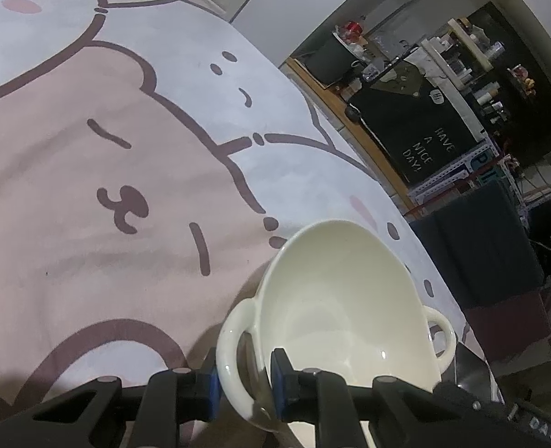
If you measured straight from the spot at (x=421, y=434) to the spot at (x=446, y=193) with a ruler, what would you get, in inches?
Answer: approx. 78.2 inches
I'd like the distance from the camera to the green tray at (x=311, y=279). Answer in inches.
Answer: I don't see any green tray in this image.
If you stretched a string from the cream bowl at (x=336, y=308) straight to the spot at (x=439, y=245), how long would it be, in inches?
Answer: approx. 37.7 inches
